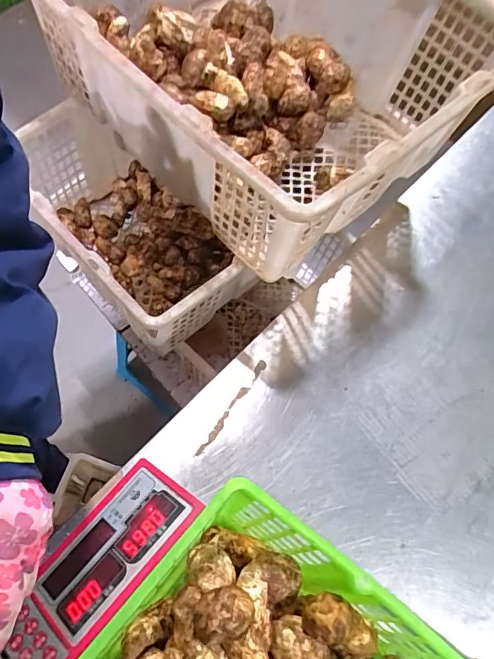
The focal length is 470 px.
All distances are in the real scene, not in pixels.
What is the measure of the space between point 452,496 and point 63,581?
0.432 meters

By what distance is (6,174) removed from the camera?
0.995 feet

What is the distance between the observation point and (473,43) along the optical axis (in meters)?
0.620

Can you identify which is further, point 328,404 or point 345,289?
point 345,289

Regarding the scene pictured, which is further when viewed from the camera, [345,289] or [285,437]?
[345,289]

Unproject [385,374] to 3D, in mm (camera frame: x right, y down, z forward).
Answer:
(164, 62, 604)

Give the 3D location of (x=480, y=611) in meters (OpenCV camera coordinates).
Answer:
(0.241, 0.300, 0.496)

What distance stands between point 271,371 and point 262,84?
352mm

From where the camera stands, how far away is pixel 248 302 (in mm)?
945

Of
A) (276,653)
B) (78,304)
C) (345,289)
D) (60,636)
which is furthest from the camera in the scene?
(78,304)

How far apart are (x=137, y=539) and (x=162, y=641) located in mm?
115

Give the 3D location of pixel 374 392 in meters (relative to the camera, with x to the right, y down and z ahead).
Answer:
(0.149, 0.083, 0.590)

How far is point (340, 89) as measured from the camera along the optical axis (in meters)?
0.695

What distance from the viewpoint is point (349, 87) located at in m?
0.706

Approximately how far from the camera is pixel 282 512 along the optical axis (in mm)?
303

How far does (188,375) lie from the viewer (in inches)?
34.05

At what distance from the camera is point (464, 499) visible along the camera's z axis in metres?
0.547

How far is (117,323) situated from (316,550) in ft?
2.251

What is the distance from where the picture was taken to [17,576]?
0.238 m

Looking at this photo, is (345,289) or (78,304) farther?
(78,304)

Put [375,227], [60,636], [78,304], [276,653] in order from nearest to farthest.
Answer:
[276,653] < [60,636] < [375,227] < [78,304]

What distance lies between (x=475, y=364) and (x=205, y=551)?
439 mm

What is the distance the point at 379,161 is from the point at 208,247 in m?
0.331
